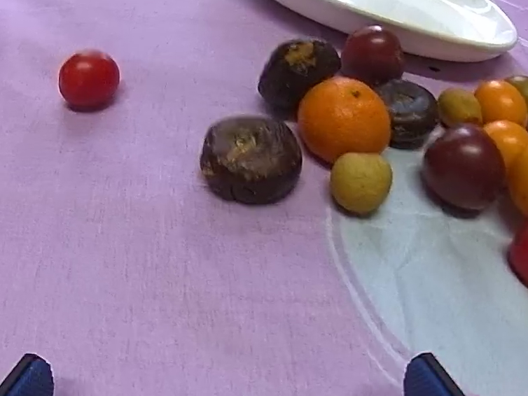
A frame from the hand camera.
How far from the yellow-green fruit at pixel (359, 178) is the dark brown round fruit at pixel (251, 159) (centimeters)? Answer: 4.4 cm
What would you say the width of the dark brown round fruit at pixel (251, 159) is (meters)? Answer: 0.041 m
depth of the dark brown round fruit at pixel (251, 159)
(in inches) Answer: 6.6 in
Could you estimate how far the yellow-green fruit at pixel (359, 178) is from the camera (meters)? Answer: 0.165 m
